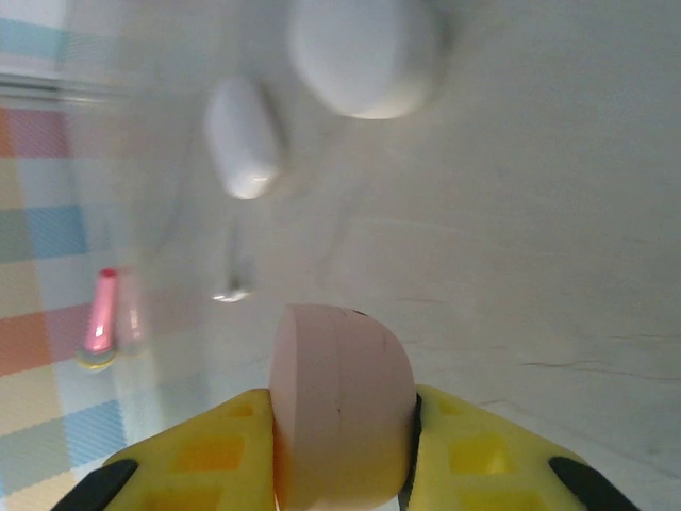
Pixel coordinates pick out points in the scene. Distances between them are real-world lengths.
The distance of the point at x=370, y=133 from the point at x=604, y=333 is about 0.11 m.
The point at x=640, y=212 sits 0.10 m from the camera.
The range from the camera to the point at x=403, y=447 is 0.07 m.
The distance from the point at x=125, y=50 to the point at x=640, y=212 is 0.44 m.
